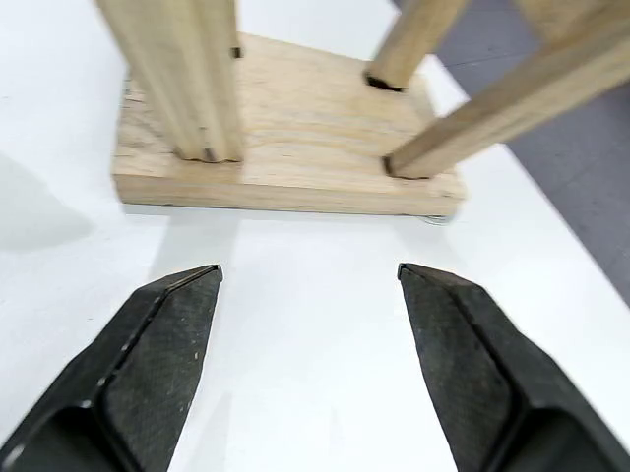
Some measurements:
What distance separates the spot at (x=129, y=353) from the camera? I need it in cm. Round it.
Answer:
6
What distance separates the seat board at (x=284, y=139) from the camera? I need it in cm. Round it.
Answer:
19
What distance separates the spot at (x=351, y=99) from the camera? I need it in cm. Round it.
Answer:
23
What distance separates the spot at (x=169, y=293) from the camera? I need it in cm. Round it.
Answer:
7
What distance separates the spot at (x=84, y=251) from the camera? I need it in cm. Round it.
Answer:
14
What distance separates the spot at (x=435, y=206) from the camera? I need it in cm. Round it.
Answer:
23
